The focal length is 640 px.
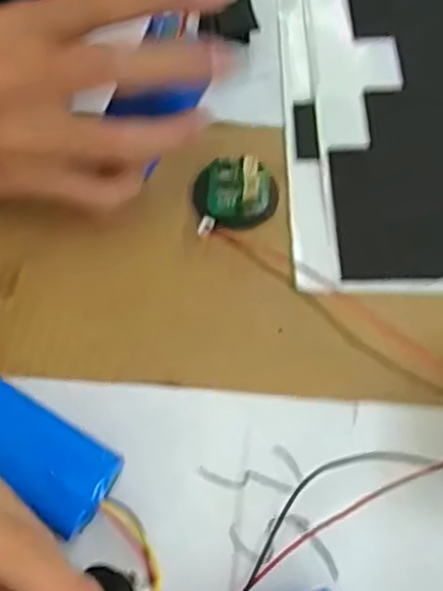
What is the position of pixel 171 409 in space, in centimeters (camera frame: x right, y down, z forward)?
(-2.1, 4.6, 25.9)

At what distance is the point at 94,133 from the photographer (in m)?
0.25

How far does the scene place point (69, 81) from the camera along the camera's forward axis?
23.4cm

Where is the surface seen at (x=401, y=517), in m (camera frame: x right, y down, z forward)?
(0.065, 0.081, 0.246)

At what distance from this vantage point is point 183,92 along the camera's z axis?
0.838 feet

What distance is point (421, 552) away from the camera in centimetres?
24.3

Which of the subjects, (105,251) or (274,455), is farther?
(105,251)

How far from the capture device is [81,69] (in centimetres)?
23.2

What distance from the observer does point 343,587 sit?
232mm

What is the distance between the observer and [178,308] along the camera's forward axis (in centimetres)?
27.7

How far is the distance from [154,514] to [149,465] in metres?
0.02

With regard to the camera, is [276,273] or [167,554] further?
[276,273]

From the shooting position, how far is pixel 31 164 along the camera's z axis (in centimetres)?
25.5

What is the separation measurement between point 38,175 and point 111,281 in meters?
0.06

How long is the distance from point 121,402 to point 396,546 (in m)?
0.12

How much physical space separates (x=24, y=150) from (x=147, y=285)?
0.254ft

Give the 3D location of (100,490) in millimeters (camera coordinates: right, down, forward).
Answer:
(-44, 70, 229)

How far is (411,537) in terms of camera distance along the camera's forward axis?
244mm

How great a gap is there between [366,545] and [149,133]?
17.4cm

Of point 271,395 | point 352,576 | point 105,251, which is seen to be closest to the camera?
point 352,576

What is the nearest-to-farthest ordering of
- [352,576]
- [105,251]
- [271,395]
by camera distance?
[352,576] → [271,395] → [105,251]

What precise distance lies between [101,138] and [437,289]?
0.509 ft
